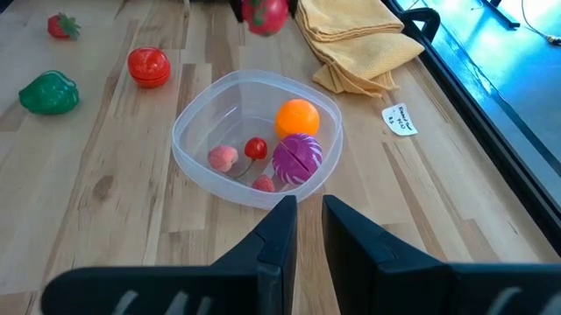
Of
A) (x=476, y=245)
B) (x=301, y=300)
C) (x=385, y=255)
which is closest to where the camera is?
(x=385, y=255)

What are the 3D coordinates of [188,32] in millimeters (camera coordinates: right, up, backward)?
(-176, 229, -508)

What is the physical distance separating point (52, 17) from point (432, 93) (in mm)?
626

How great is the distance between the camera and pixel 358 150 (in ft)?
1.213

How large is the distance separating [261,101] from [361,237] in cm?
35.0

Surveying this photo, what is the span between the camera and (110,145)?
0.341 metres

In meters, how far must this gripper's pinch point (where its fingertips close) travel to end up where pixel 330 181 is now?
0.231

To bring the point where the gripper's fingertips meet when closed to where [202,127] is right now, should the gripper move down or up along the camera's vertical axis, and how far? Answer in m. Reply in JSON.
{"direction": "up", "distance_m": 0.061}

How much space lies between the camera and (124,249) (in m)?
0.268

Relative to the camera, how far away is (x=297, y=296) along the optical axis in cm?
25.6

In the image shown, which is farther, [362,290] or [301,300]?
[301,300]

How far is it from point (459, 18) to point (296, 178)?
3.702m

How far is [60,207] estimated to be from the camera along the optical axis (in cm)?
28.7

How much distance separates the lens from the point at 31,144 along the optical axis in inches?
13.10

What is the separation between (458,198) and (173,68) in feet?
1.434

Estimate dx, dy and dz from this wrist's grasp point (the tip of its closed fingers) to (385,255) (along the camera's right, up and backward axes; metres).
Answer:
(0.011, -0.002, 0.047)

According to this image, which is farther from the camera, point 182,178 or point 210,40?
point 210,40

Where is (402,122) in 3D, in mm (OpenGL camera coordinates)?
(168, 53, -407)

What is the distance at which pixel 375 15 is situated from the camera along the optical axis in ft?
1.820

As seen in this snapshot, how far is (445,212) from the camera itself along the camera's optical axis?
0.323m

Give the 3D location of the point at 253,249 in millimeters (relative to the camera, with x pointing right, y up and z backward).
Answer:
(-7, -21, -65)

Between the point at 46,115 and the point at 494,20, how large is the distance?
4.066 meters

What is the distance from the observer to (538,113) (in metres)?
2.126

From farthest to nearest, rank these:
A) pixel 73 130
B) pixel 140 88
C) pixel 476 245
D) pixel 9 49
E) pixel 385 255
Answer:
1. pixel 9 49
2. pixel 140 88
3. pixel 73 130
4. pixel 476 245
5. pixel 385 255

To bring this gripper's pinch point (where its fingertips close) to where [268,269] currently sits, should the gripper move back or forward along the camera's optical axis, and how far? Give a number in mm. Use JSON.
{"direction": "back", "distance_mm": 53}

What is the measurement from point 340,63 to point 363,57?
61 mm
